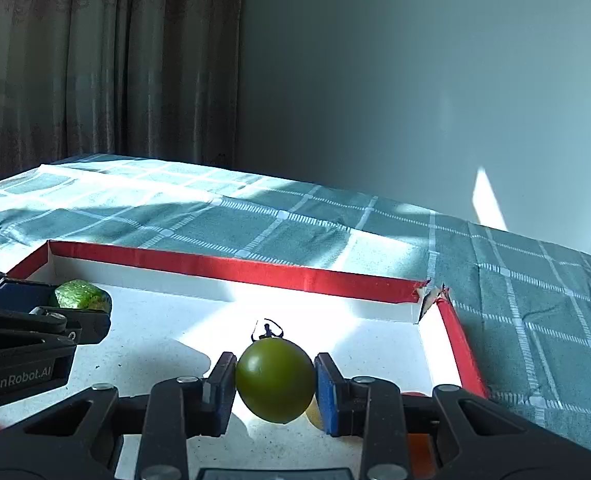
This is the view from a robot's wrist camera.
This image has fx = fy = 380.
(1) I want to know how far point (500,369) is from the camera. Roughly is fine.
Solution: Around 25 cm.
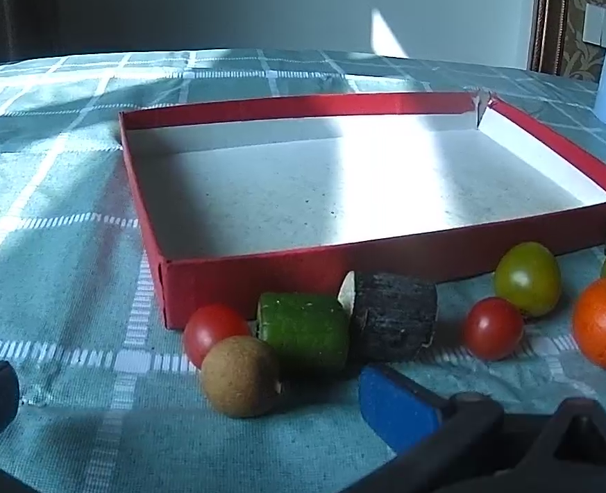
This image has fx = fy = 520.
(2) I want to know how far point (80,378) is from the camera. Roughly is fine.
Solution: Around 18 cm.
